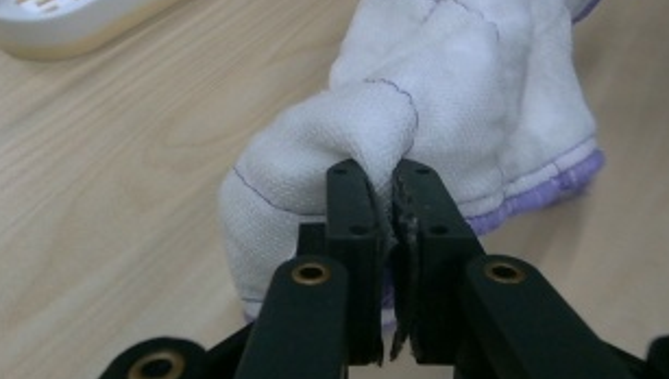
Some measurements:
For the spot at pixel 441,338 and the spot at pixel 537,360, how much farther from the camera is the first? 2.4cm
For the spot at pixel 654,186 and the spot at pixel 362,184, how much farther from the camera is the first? 12.0cm
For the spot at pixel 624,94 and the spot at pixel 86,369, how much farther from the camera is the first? 9.1cm
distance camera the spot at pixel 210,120 21.8cm
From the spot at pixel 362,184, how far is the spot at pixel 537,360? 4.9cm
